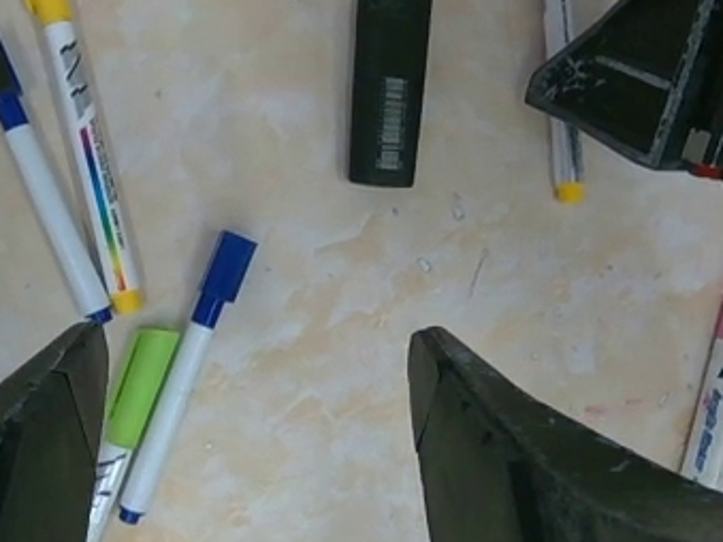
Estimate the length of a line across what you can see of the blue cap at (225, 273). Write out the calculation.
True span ≈ 3.3 cm
Edges: (206, 324), (240, 235)
Span in pixels = √((240 − 206)² + (324 − 235)²) = 95 px
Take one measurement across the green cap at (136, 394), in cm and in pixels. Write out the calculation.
True span ≈ 4.1 cm
Edges: (119, 445), (160, 329)
Span in pixels = √((160 − 119)² + (445 − 329)²) = 123 px
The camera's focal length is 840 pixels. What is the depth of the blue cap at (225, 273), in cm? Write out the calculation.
Distance = focal length × true span ÷ span in pixels = 840 × 3.3 ÷ 95 = 29.2 cm
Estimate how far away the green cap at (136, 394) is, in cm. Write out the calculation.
Distance = focal length × true span ÷ span in pixels = 840 × 4.1 ÷ 123 = 28.0 cm
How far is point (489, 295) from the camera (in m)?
0.316
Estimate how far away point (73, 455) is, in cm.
12.3
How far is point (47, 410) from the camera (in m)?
0.110
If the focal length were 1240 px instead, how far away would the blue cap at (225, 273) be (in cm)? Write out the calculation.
Distance = focal length × true span ÷ span in pixels = 1240 × 3.3 ÷ 95 = 43.1 cm
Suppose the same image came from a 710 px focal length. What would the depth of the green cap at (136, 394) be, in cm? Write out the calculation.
Distance = focal length × true span ÷ span in pixels = 710 × 4.1 ÷ 123 = 23.7 cm
